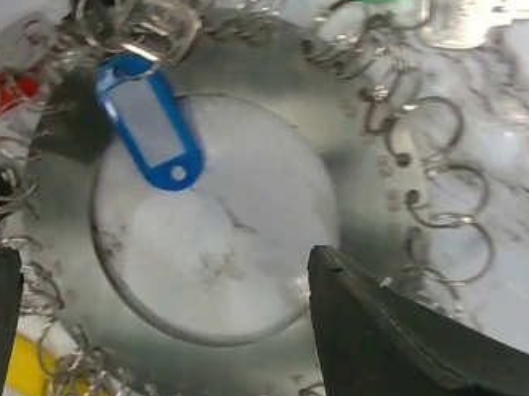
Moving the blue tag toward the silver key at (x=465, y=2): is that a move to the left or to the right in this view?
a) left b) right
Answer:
b
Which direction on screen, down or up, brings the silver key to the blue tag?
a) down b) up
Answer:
a
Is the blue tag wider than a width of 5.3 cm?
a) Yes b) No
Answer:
b
